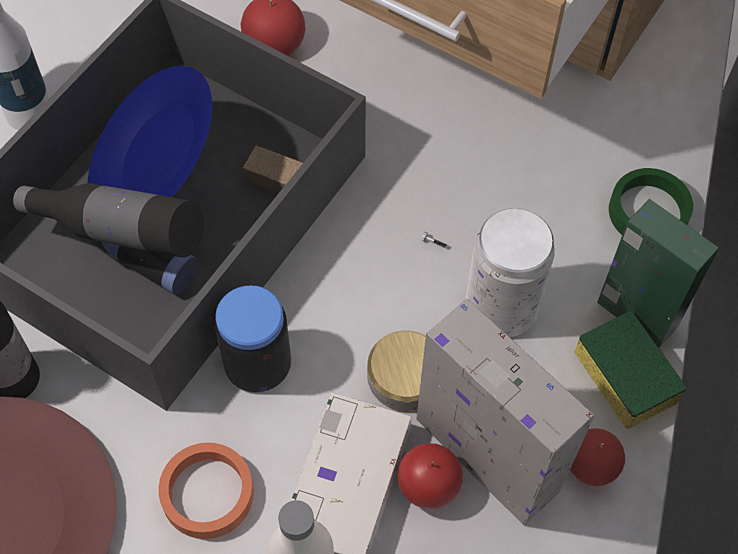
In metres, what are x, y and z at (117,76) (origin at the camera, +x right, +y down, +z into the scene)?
(-0.304, -0.243, 1.444)

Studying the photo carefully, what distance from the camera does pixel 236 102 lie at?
1.501 meters

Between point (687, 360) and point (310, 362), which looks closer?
point (310, 362)

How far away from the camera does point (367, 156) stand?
4.810 ft

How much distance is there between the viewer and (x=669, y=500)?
1.659m

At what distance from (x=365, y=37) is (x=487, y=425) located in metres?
0.629

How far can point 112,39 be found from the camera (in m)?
1.399

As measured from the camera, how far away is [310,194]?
1361mm

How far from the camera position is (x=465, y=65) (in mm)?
1536

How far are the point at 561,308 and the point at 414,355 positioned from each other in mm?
191

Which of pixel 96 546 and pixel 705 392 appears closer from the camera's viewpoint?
pixel 96 546

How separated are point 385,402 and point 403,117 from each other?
15.41 inches

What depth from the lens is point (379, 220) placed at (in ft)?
4.665

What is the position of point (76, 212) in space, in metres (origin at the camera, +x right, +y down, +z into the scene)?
(-0.313, -0.069, 1.274)

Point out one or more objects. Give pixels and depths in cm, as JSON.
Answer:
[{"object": "jar", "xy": [253, 338], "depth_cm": 121.1}, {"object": "bolt", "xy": [432, 239], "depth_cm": 140.0}]

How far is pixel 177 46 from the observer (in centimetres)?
150.2

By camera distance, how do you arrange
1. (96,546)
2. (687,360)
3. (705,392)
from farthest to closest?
(687,360) > (705,392) > (96,546)

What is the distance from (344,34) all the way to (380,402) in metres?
0.523
